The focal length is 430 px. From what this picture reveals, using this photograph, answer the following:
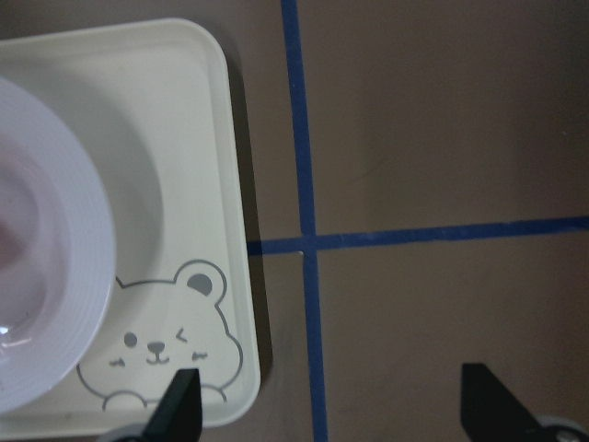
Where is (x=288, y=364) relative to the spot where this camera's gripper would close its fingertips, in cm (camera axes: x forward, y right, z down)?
(14.5, -1.7, 4.5)

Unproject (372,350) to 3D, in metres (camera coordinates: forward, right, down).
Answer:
(0.303, 0.054, 0.091)

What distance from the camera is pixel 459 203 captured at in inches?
11.41

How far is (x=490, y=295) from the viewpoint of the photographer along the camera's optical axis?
296mm

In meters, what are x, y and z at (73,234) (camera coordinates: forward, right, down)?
(0.291, -0.152, 0.009)

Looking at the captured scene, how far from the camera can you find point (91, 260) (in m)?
0.288

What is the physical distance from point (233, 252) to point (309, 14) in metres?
0.166

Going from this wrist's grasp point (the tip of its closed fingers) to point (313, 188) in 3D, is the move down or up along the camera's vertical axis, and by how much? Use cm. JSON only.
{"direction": "up", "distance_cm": 8.0}

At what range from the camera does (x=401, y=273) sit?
29.7cm

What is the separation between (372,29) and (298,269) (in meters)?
0.166

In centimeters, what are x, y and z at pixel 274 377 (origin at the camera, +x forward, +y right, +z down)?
(30.7, -1.6, 11.2)

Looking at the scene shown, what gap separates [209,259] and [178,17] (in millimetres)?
161

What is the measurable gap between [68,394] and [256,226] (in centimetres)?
18.6

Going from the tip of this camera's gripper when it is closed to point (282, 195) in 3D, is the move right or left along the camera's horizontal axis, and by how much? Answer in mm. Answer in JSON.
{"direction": "left", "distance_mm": 21}

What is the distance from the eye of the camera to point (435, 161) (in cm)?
28.8

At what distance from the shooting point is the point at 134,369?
30.8cm

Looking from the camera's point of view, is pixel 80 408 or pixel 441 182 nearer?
pixel 441 182

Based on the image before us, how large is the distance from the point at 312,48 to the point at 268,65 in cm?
3.1

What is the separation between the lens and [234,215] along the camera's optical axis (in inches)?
11.53

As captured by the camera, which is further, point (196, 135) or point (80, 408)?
point (80, 408)

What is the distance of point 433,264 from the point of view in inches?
11.63

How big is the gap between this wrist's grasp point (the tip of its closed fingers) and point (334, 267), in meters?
0.141

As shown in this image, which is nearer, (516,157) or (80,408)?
(516,157)

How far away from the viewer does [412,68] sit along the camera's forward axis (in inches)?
10.99

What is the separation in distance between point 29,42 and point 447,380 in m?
0.368
